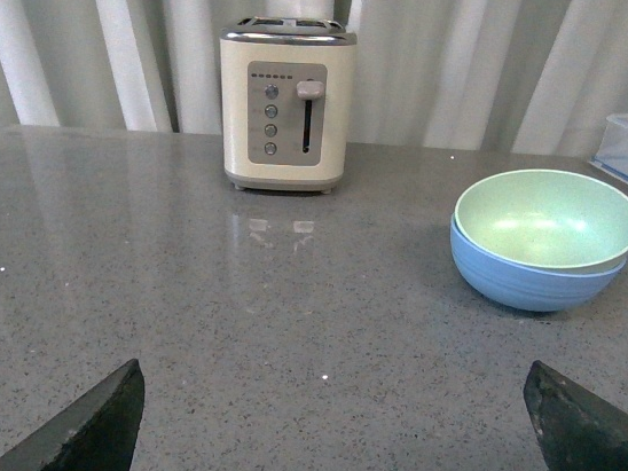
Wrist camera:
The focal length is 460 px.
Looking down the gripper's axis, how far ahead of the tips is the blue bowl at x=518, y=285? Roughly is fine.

22 cm

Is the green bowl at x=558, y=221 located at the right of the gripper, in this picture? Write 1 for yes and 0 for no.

1

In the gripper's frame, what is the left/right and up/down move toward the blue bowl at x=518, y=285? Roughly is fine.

right by 16 cm, then down by 10 cm

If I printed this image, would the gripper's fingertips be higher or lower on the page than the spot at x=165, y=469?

higher

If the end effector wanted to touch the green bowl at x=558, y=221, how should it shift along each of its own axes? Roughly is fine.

right by 24 cm, then down by 9 cm, then forward by 30 cm

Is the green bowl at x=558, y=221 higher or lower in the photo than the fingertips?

higher

